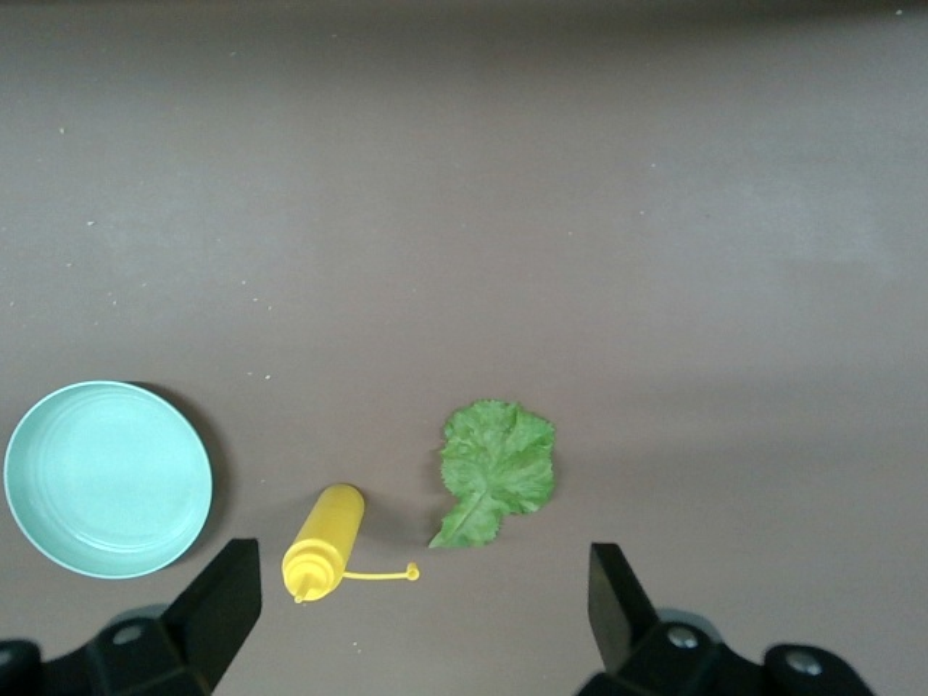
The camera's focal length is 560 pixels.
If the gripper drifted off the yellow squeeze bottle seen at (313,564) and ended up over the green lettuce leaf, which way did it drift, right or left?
right
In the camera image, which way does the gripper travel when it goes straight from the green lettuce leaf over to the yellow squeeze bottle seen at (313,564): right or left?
left
